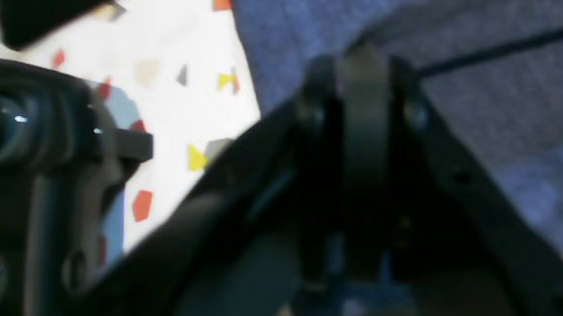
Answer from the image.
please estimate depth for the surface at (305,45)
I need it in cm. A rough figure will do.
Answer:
16 centimetres
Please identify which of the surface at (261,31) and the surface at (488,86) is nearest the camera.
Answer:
The surface at (488,86)
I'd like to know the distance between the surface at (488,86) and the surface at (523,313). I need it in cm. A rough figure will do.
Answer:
8 centimetres
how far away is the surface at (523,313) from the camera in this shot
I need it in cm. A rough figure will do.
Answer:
6 centimetres
